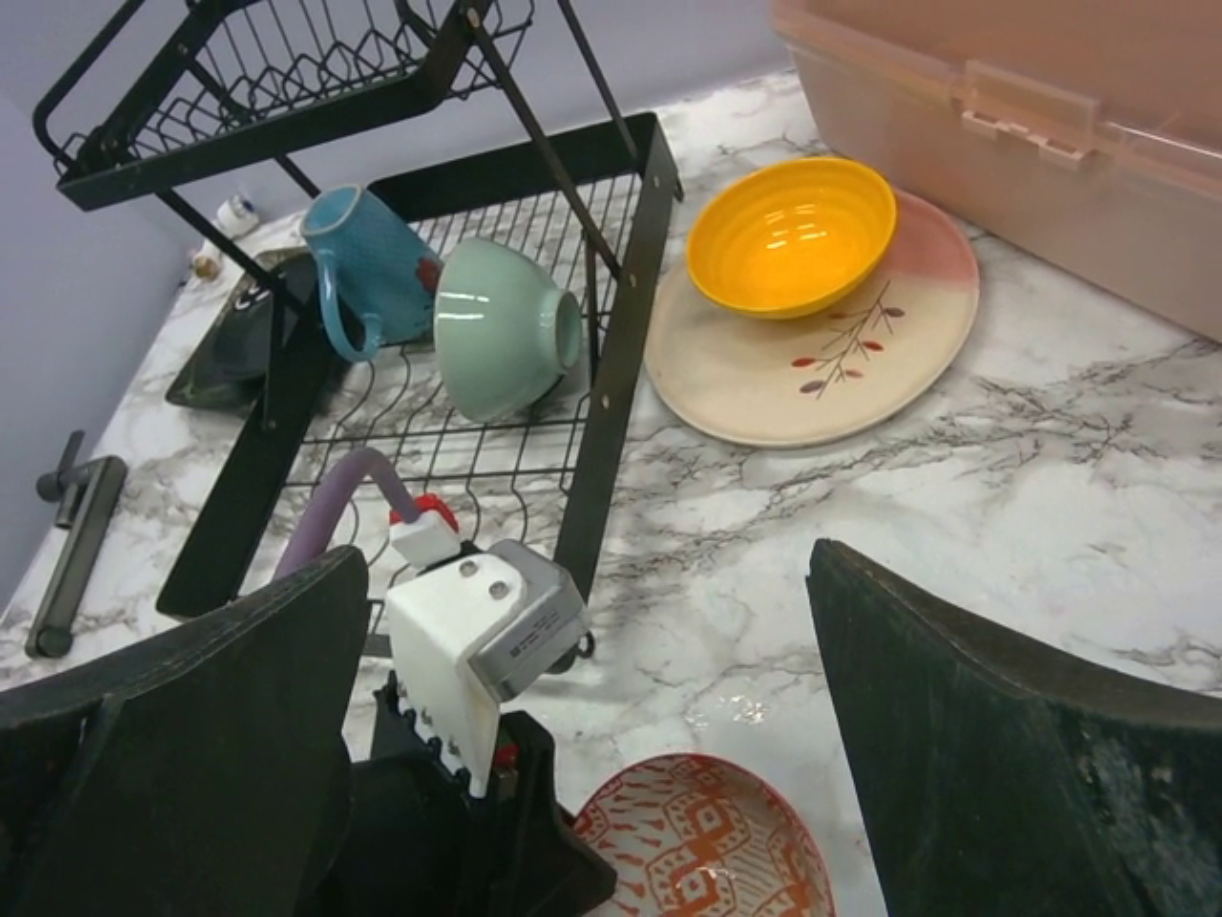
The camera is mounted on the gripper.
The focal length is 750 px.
Q: If this photo were mirrored side-to-side, on which side of centre would the blue mug seen at 365,268 be: left or right?
Options: right | left
A: right
Q: Suppose the blue mug seen at 365,268 moved straight down the image without any sideways drift. Would it end up in the right half of the frame?
Options: yes | no
A: no
